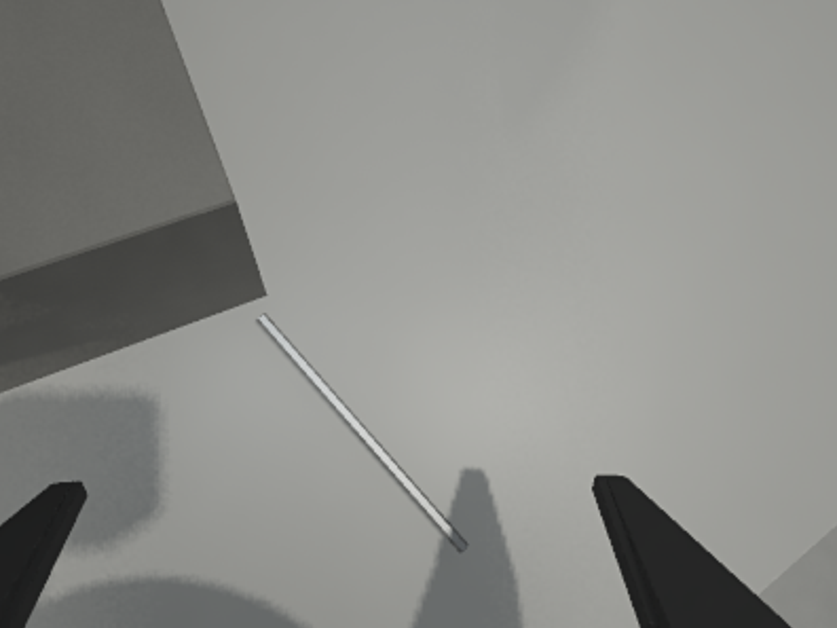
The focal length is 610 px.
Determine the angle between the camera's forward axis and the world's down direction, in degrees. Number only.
14
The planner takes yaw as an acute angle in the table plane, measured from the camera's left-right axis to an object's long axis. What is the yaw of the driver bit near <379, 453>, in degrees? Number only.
47
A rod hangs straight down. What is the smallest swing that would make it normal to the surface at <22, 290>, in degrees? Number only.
90
